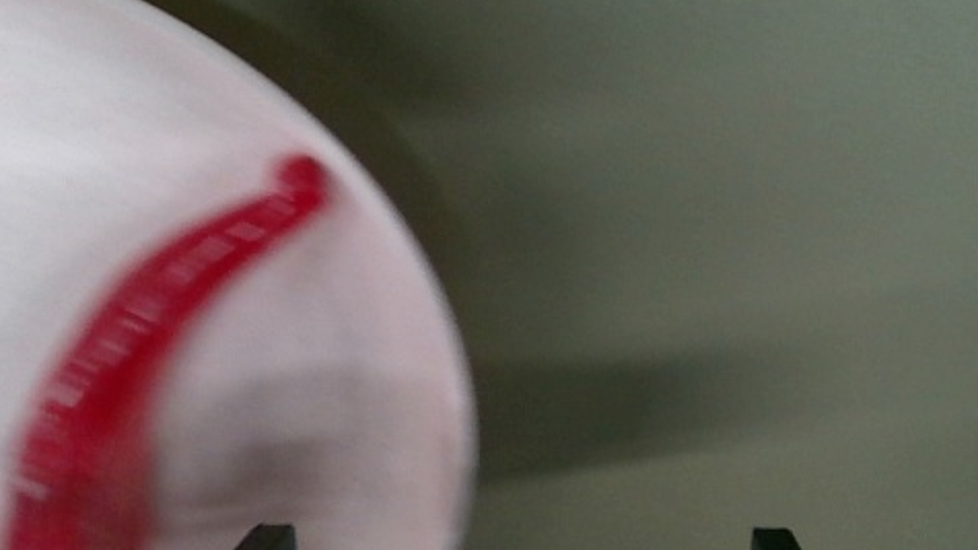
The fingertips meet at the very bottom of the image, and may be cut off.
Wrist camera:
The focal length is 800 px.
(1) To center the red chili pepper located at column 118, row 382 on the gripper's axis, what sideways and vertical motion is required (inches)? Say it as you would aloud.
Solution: Three inches to the left, one inch up
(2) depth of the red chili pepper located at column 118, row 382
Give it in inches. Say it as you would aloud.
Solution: Seven inches
